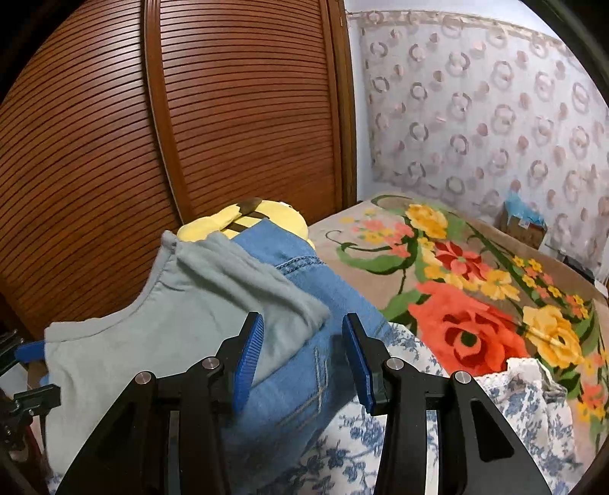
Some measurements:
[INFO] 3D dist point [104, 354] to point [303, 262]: 6.7 in
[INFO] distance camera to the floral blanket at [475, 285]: 24.7 in
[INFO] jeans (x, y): [304, 373]
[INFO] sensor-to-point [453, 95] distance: 43.1 in
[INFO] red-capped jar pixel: red-capped jar not visible
